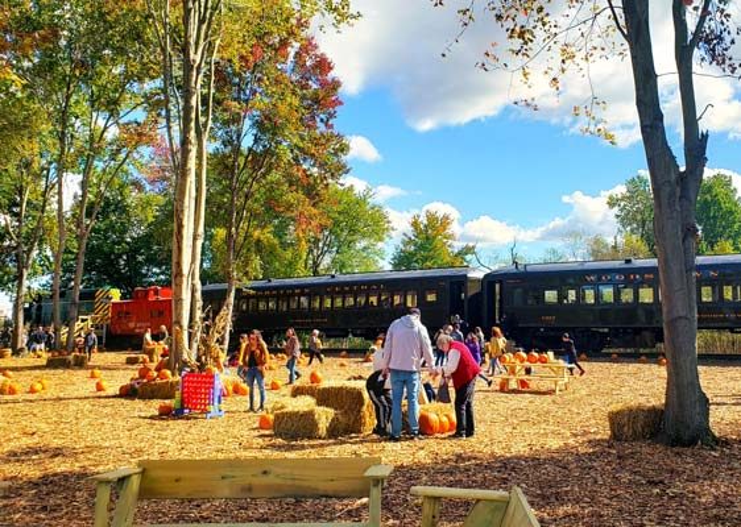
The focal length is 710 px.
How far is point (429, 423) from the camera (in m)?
9.391
